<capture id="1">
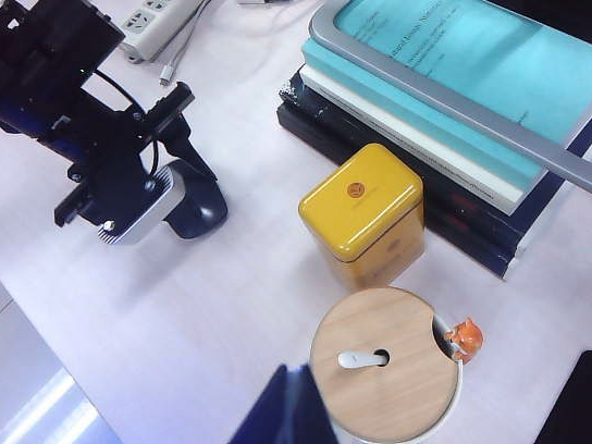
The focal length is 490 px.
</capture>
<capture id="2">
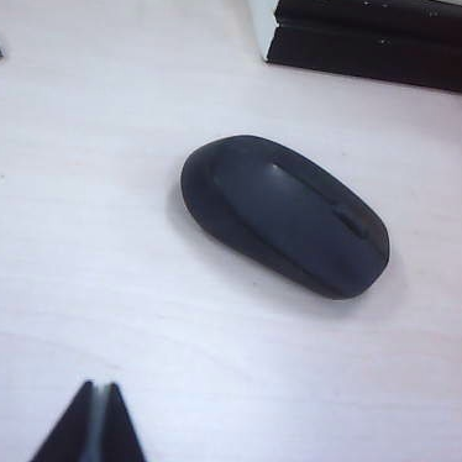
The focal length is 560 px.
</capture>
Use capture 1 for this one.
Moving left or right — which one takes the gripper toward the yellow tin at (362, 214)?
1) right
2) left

1) right

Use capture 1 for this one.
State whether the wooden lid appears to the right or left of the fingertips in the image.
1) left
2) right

2) right

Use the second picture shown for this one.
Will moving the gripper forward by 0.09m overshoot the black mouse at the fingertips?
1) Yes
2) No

2) No

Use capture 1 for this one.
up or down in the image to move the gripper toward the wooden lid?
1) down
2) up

1) down

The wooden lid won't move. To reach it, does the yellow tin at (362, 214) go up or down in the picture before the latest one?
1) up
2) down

2) down

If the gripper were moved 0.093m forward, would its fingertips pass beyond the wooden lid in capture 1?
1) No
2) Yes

1) No

